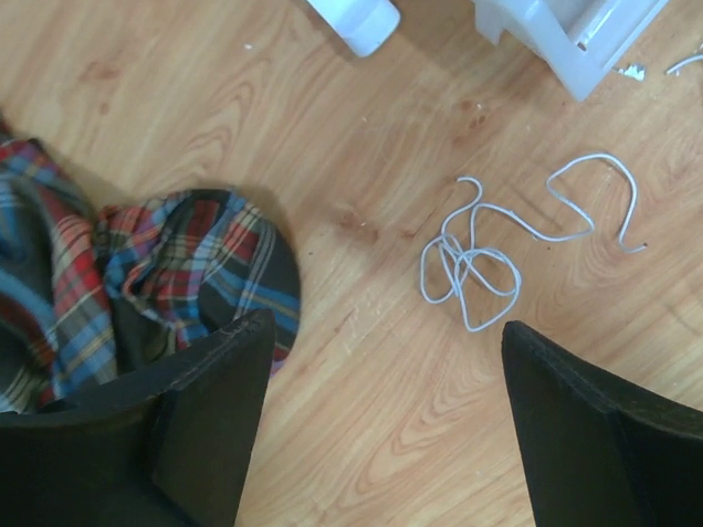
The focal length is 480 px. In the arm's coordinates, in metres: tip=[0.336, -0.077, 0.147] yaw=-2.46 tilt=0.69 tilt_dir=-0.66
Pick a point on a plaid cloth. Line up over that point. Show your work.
Plaid cloth: pixel (63, 292)
Where the gripper would land: (434, 252)
Offset right in the picture: about -0.191 m
Offset up in the picture: about -0.020 m
Picture right, in the arm's axes = (cos(yaw), sin(yaw)) = (cos(-2.46), sin(-2.46)) = (-0.777, -0.630)
Picture up, in the arm's axes = (-sin(yaw), cos(yaw)) = (0.630, -0.777)
Move = offset right * picture right + offset up * picture up = -0.191 * (-0.777, -0.630) + (-0.020) * (0.630, -0.777) = (0.136, 0.136) m
Target = tip + move = (0.336, -0.077) + (0.136, 0.136) = (0.472, 0.059) m
Distance to move = sqrt(0.136^2 + 0.136^2) = 0.192 m
Lined up already (within 0.02 m)? 0.192 >= 0.02, so no
